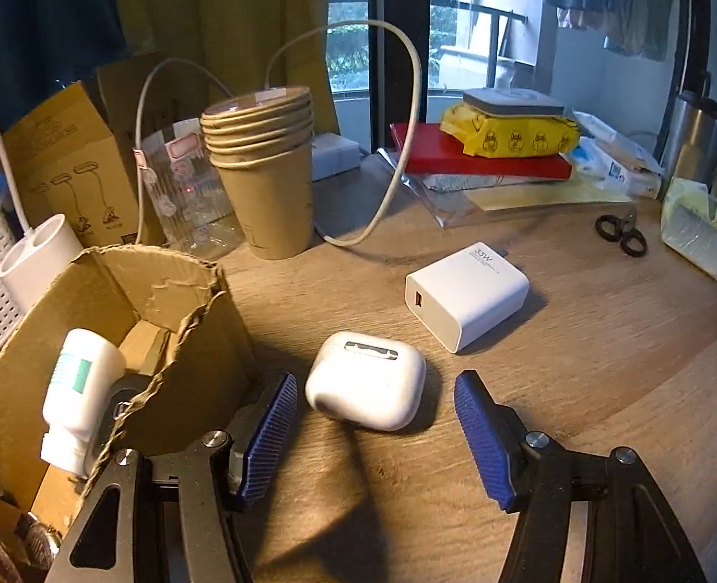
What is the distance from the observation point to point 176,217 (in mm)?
201

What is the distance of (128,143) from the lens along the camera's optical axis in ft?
0.606

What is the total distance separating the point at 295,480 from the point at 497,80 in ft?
7.520

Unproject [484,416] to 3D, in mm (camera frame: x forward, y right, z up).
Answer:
(85, 37, -37)

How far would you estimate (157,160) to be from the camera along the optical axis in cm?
16.8

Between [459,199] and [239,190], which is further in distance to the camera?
[459,199]

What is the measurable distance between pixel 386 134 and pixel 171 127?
1.009ft

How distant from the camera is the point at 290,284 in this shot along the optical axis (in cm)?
21.3

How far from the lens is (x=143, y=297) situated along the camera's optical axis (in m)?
0.166

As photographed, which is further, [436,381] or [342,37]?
[342,37]

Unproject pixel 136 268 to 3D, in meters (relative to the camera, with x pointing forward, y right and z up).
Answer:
(0.149, -0.125, 0.013)

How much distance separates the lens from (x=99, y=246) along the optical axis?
0.228m

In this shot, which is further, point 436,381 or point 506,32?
point 506,32

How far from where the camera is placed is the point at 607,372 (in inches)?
5.61

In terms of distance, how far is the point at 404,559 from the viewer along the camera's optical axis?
9.6 centimetres

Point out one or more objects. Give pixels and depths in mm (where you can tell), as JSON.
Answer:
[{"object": "looping cable", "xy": [402, 157]}, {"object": "red book", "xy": [462, 156], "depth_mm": 262}, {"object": "clear glass", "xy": [191, 194]}, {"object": "white earbud case", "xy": [366, 379], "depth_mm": 137}, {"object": "white charger block", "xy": [466, 296], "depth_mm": 158}]

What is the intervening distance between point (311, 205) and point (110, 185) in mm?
173

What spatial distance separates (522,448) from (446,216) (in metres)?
0.208
